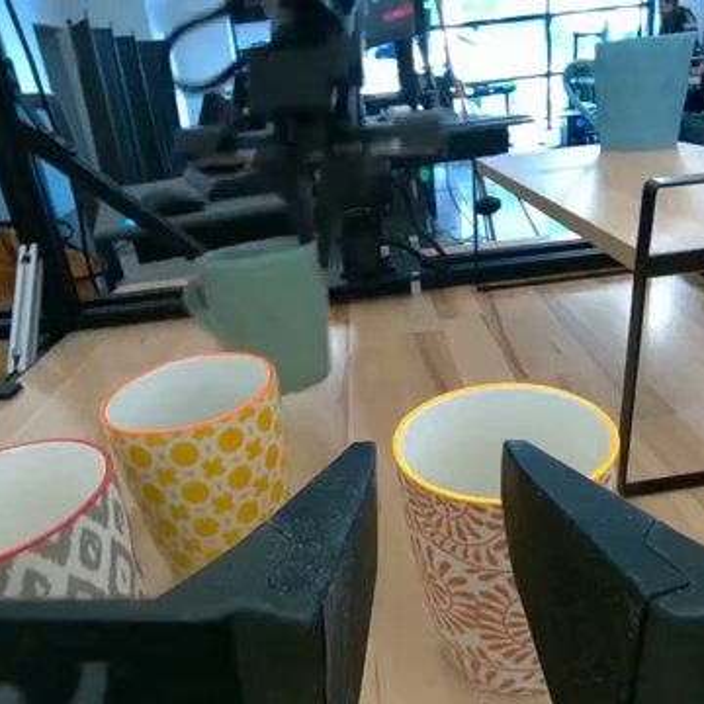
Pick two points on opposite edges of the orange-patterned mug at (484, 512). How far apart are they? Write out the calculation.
Physical size ≈ 11.5 cm
Endpoints: (444, 645), (524, 383)
Size in pixels = sqrt((524 - 444)^2 + (645 - 383)^2) = 274 px
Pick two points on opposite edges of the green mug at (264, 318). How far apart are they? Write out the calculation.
Physical size ≈ 8.1 cm
Endpoints: (210, 330), (327, 305)
Size in pixels = sqrt((327 - 210)^2 + (330 - 305)^2) = 120 px
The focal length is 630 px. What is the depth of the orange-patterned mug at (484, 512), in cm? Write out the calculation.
Depth = focal length * physical size / size in pixels = 630 * 11.5 / 274 = 26.4 cm
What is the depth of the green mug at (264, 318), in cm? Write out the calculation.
Depth = focal length * physical size / size in pixels = 630 * 8.1 / 120 = 42.5 cm
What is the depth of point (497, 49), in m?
3.535
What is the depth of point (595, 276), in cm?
73.3
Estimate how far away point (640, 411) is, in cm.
45.1
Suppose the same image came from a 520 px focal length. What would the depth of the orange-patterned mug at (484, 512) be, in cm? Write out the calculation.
Depth = focal length * physical size / size in pixels = 520 * 11.5 / 274 = 21.8 cm
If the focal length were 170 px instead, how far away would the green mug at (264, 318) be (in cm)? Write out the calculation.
Depth = focal length * physical size / size in pixels = 170 * 8.1 / 120 = 11.5 cm
